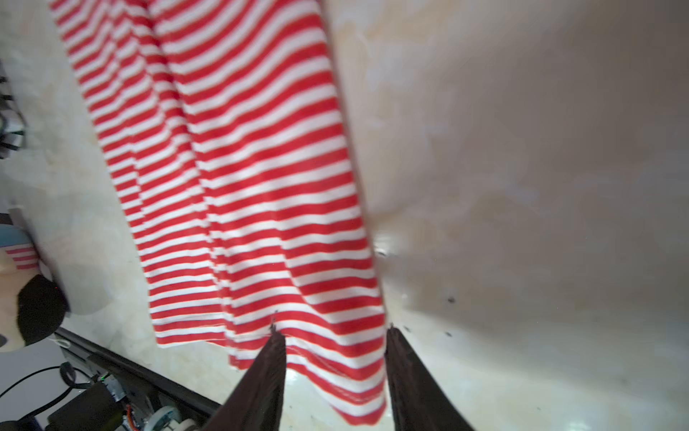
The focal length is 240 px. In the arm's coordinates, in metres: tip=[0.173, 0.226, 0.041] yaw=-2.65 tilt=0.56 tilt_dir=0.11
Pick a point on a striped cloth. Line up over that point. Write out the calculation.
Striped cloth: pixel (209, 92)
Spot straight below the gripper: (356, 311)
Offset right in the image ~ -0.080 m
Offset up in the image ~ 0.093 m
Image right, in the arm's axes = (cos(yaw), sin(yaw)) = (cos(-2.65), sin(-2.65)) = (-0.882, -0.472)
Image up, in the arm's axes = (-sin(yaw), cos(yaw)) = (0.472, -0.882)
Move = offset right * image right + offset up * image up = -0.080 * (-0.882, -0.472) + 0.093 * (0.472, -0.882) = (0.114, -0.044) m
New position = tip + move = (0.173, 0.226) + (0.114, -0.044) = (0.287, 0.182) m
Distance to move = sqrt(0.114**2 + (-0.044)**2) = 0.122 m
Lined up to begin with (within 0.02 m)? 0.122 >= 0.02, so no
